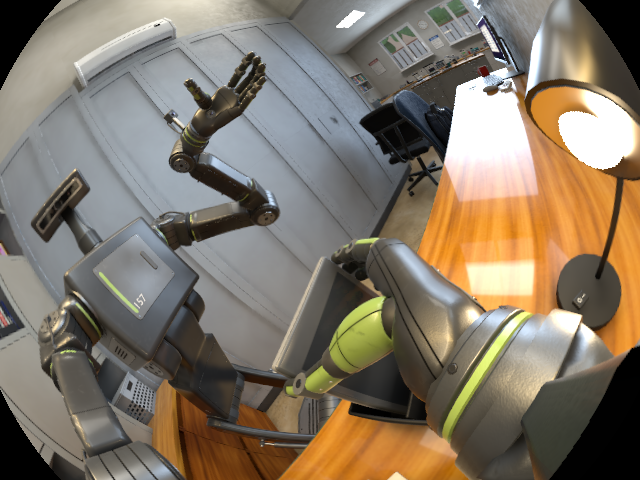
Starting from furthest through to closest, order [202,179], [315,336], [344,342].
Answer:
[202,179]
[315,336]
[344,342]

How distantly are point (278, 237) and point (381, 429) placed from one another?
128.6 cm

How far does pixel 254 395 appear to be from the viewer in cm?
117.5

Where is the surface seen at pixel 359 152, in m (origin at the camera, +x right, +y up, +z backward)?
(0.393, 0.870, -1.971)

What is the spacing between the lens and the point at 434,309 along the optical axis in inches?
2.71

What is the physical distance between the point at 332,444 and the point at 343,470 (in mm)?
49

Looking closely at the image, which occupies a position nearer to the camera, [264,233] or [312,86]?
[264,233]

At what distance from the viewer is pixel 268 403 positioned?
1208 millimetres

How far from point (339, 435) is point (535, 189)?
22.26 inches

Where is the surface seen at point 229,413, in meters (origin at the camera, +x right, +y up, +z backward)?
(-0.316, -0.605, -0.520)

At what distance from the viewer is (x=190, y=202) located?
1.090m

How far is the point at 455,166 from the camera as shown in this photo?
0.525 meters

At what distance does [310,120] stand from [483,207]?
1.661 metres

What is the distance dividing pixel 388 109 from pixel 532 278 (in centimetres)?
175.2

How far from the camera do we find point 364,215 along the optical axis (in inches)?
75.55

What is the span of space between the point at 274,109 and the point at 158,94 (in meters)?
0.922

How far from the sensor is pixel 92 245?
0.282 meters

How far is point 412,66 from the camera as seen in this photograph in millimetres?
4338

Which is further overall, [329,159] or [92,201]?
[329,159]

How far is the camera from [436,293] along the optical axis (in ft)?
0.245

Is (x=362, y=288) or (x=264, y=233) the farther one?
(x=264, y=233)

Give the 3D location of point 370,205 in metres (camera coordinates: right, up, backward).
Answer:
(0.484, 0.330, -1.982)

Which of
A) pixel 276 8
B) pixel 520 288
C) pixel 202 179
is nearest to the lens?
pixel 520 288
